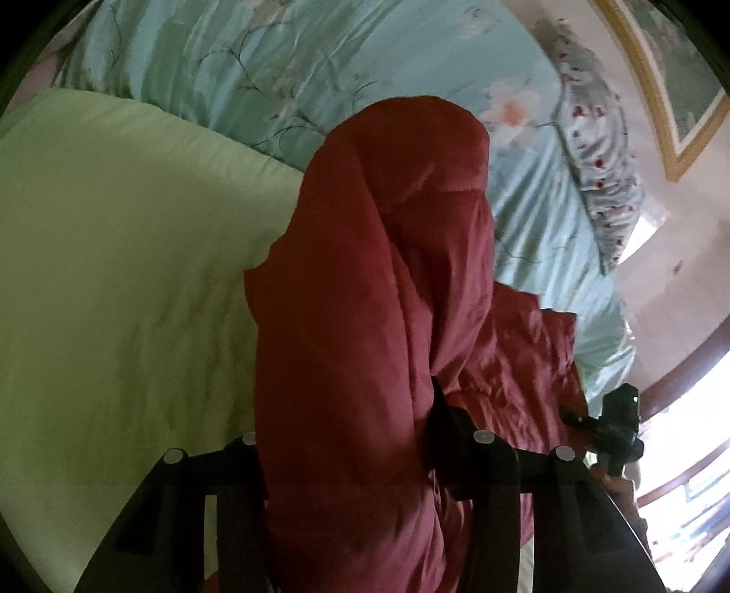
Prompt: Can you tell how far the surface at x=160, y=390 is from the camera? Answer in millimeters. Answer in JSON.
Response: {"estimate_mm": 121}

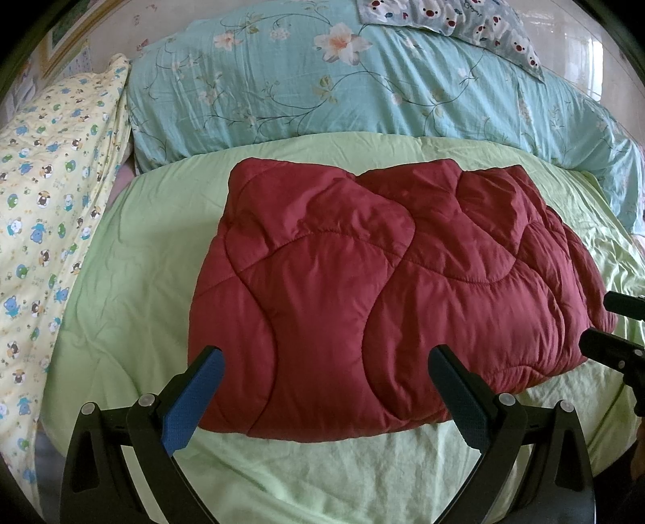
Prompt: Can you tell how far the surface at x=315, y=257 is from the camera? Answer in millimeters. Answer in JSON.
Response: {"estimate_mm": 205}

